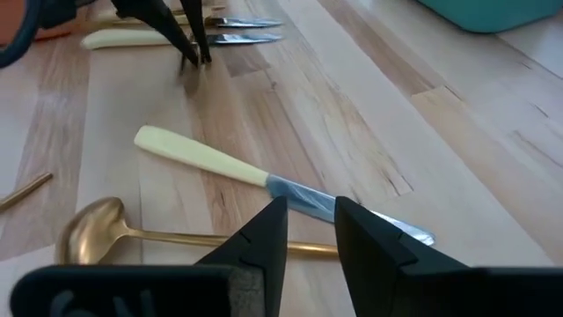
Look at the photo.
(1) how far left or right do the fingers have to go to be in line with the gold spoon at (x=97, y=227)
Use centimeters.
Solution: left: 12.4cm
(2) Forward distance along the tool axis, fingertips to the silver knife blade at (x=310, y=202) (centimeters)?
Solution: approx. 6.9cm
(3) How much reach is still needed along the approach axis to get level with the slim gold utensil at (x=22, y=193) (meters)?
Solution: approx. 0.085m
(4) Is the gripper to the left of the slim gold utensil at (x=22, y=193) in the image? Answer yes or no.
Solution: no
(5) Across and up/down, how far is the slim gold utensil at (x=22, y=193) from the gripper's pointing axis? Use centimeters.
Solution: left: 20.1cm, down: 3.9cm
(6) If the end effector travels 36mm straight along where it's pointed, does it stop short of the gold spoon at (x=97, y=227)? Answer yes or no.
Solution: yes
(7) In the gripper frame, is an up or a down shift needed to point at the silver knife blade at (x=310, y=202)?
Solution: down
